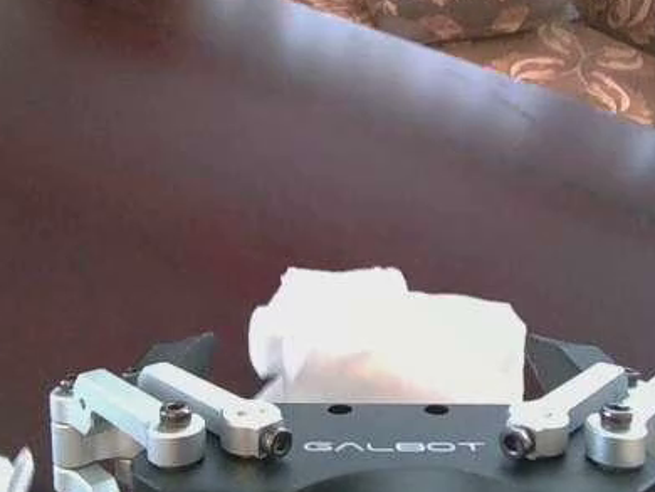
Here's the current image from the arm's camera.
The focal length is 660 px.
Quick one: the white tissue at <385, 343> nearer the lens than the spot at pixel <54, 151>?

Yes

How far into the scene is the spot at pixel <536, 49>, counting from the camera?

Somewhere near 109.9 cm.

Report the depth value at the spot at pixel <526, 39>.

Its depth is about 111.4 cm.

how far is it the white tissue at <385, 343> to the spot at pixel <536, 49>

Straight line: 103.2 cm.

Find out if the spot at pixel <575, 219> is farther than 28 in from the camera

No

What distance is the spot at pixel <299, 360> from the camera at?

Its depth is about 19.5 cm.

